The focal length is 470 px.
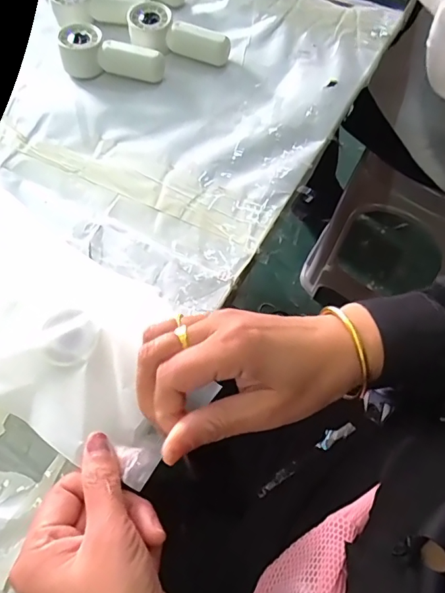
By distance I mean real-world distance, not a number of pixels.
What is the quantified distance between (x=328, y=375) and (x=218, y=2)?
1.616 ft

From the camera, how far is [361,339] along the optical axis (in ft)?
0.969

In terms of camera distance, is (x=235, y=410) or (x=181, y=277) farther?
(x=181, y=277)

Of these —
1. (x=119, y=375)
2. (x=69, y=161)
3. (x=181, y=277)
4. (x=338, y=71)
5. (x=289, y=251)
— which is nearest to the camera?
(x=119, y=375)

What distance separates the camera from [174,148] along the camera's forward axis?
0.453 m

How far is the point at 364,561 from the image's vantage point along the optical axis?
11.15 inches

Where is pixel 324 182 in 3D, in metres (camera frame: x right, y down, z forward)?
(0.260, -0.291, 1.194)

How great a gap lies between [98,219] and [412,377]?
28.4cm

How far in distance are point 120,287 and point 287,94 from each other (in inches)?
10.61

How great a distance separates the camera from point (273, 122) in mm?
457

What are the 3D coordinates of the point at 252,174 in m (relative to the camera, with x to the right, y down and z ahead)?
(0.028, -0.114, 0.436)

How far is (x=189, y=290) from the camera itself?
377 millimetres

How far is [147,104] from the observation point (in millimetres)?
481

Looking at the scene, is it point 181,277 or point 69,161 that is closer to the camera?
point 181,277

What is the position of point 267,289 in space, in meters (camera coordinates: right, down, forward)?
(0.113, -0.017, 1.174)

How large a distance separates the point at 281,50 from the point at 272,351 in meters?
0.395

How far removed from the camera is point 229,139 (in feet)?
1.494

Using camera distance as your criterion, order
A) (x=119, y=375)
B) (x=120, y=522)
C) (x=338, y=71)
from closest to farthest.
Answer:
(x=120, y=522)
(x=119, y=375)
(x=338, y=71)

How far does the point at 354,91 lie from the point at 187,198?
22.1 cm

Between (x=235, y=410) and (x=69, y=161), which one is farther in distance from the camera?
(x=69, y=161)

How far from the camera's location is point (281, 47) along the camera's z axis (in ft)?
1.698

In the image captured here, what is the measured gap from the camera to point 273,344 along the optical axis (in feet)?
0.866

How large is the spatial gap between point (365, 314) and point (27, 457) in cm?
24.9
